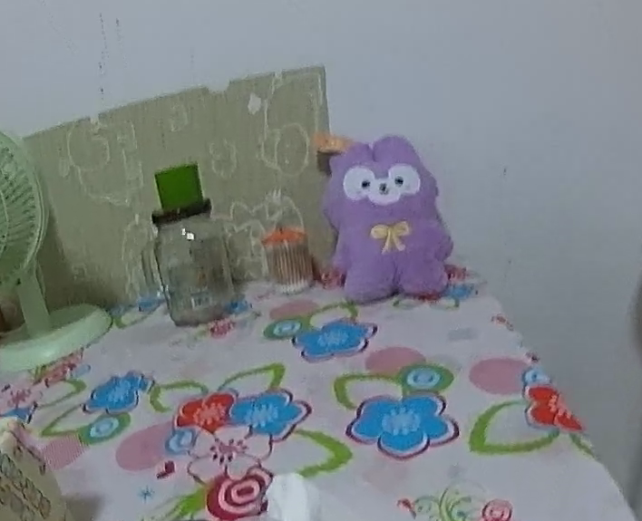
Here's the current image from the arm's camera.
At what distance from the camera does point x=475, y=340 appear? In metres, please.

0.506m

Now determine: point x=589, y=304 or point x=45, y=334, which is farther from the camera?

point x=589, y=304

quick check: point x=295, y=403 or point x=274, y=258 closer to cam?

point x=295, y=403

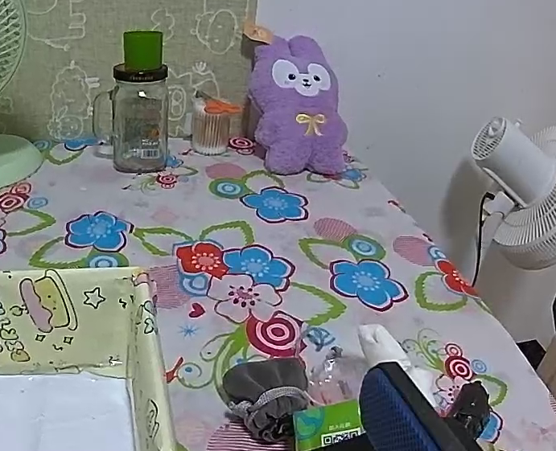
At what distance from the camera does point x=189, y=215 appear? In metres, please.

0.567m

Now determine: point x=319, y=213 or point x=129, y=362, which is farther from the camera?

point x=319, y=213

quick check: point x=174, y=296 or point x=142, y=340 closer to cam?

point x=142, y=340

